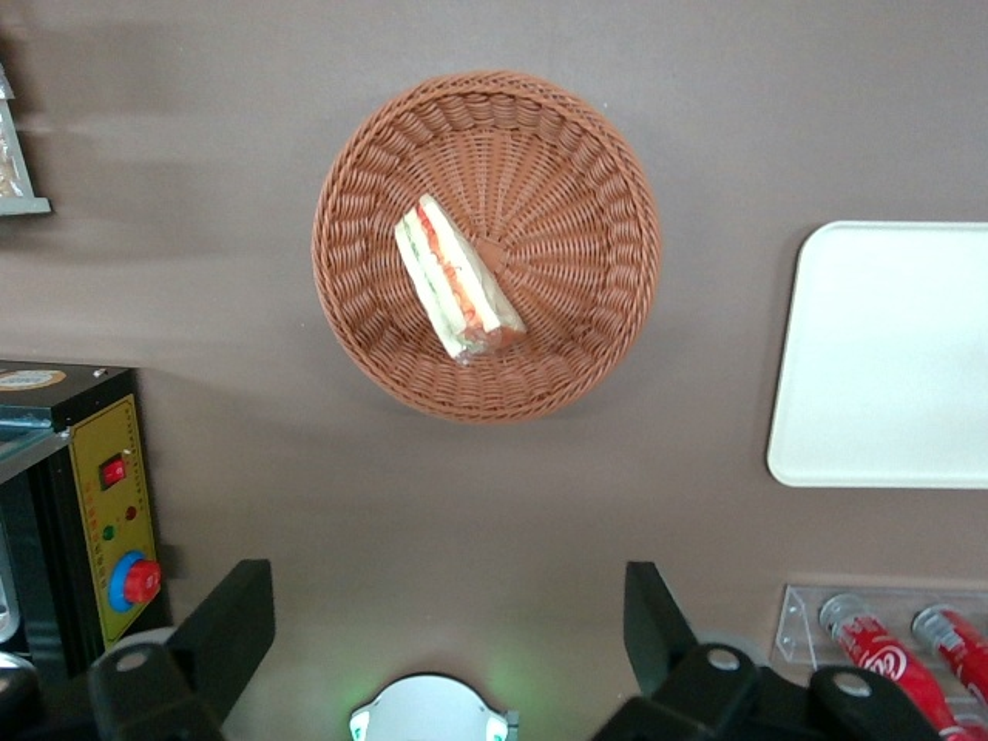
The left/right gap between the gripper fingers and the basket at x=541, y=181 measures 5.2 cm right.
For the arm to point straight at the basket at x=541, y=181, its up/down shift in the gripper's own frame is 16.2 cm up.
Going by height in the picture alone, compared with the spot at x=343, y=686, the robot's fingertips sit higher.
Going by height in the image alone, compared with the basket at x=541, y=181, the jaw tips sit lower.
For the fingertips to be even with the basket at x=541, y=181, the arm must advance 39.0 cm.
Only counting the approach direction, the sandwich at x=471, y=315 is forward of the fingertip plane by 30.2 cm.
